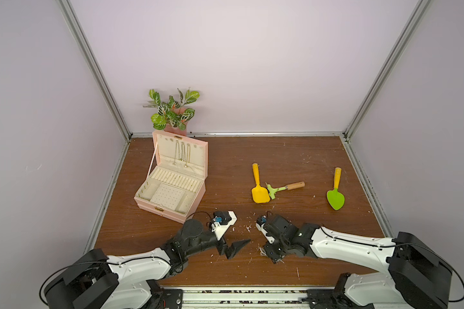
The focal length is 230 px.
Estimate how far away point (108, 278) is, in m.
0.445
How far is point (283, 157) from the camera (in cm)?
115.2
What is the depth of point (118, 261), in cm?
49.7
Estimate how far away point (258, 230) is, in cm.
90.6
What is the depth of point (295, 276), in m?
0.804
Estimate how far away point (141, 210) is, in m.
0.962
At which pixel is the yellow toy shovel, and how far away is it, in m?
(260, 194), 0.998 m
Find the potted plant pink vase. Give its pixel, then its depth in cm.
(172, 116), 90.6 cm
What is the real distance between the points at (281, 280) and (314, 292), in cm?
10.6
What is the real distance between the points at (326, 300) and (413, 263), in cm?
36.9
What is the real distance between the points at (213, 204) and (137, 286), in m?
0.439
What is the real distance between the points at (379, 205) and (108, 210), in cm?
117.4
